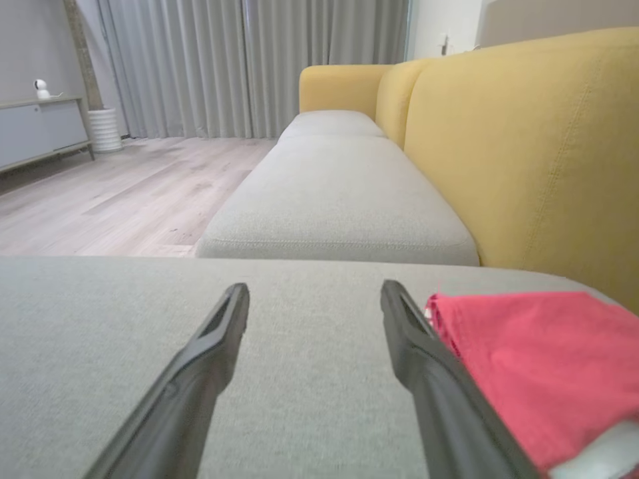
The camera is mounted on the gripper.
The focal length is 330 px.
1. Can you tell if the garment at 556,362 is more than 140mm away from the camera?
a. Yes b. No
a. Yes
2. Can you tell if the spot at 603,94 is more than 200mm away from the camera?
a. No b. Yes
b. Yes
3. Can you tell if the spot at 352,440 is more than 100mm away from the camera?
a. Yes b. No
a. Yes
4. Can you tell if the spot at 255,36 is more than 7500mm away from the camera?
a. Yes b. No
b. No
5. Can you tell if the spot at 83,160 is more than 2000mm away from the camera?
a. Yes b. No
a. Yes
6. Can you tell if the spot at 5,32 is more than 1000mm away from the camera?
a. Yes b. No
a. Yes
